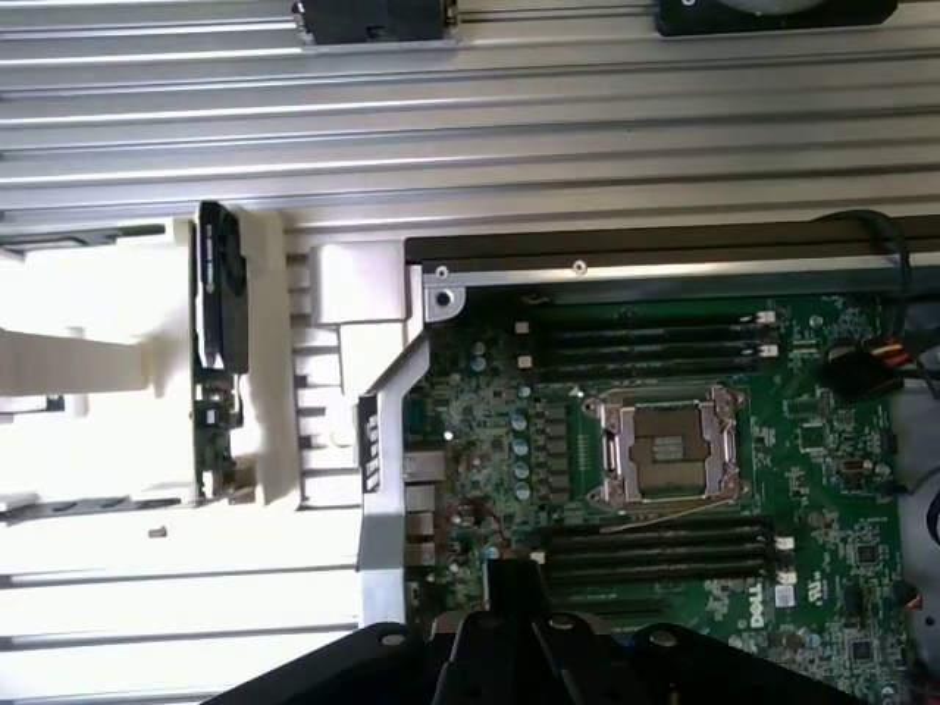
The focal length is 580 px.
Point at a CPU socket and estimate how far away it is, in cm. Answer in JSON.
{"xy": [667, 436], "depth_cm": 35.9}
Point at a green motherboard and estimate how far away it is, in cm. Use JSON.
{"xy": [782, 564], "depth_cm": 34.5}
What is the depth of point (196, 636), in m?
0.371
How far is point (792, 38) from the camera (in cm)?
39.3
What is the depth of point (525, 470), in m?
0.351
